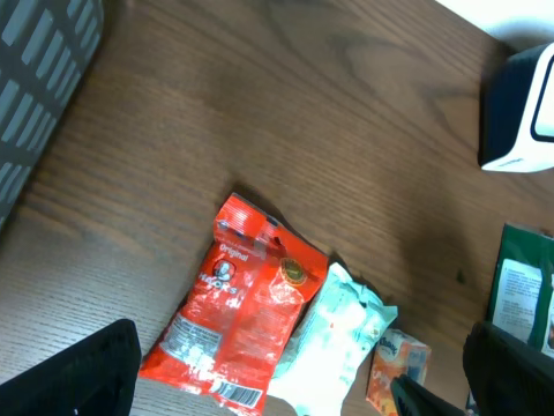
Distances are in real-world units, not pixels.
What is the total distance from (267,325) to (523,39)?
0.42 metres

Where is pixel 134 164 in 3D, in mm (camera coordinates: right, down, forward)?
(-118, -36, 320)

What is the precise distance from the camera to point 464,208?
0.40 meters

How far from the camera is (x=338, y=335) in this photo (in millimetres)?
335

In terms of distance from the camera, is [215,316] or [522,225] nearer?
[215,316]

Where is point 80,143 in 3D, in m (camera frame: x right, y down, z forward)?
(-0.158, -0.051, 0.310)

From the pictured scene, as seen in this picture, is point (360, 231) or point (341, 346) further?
point (360, 231)

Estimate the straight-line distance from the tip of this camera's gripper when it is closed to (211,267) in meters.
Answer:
0.21

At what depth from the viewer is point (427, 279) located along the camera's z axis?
39.0 centimetres

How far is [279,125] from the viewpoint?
0.35 meters

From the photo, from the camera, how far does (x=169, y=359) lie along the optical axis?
29.8 cm

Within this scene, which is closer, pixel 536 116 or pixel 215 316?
pixel 215 316

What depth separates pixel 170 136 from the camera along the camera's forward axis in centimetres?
32.7

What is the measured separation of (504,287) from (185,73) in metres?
0.40

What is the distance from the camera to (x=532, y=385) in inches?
2.60

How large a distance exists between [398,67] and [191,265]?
11.30 inches

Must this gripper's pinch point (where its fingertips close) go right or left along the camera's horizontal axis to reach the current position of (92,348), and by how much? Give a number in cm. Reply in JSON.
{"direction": "left", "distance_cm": 4.2}

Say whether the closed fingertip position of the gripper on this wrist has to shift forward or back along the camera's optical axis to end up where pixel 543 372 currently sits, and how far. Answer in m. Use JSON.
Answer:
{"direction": "back", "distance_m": 0.031}

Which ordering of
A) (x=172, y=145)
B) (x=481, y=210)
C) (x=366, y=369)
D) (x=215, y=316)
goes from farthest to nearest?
(x=481, y=210), (x=366, y=369), (x=172, y=145), (x=215, y=316)

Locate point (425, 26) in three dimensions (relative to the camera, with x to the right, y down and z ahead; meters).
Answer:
(0.160, -0.196, 0.394)

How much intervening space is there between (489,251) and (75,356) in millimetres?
440

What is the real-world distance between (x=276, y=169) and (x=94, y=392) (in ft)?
0.93

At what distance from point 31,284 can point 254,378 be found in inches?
7.49

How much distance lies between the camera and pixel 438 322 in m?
0.39

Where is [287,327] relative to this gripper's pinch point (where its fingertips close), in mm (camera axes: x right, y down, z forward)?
(5, 67, 222)

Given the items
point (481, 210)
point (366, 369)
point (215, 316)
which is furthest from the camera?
point (481, 210)

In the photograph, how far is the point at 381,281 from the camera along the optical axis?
37.6 centimetres
